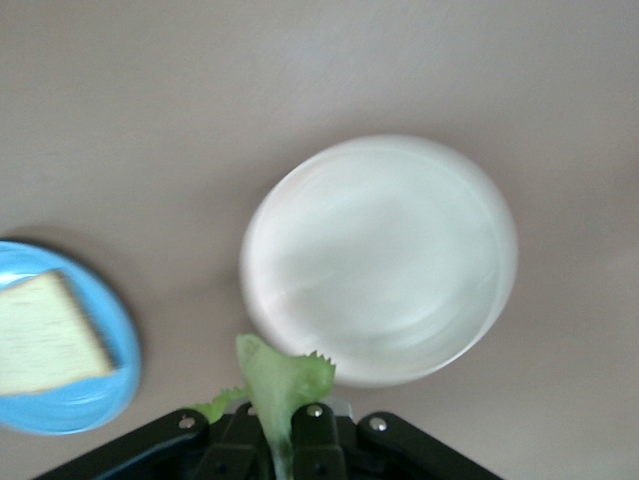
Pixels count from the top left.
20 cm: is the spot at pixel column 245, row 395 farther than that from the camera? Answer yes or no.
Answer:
no
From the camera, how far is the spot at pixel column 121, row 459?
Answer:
roughly 9.4 cm
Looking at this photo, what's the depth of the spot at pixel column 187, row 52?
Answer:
roughly 27.6 cm
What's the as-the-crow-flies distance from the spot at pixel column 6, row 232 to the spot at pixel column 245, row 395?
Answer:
roughly 32.1 cm
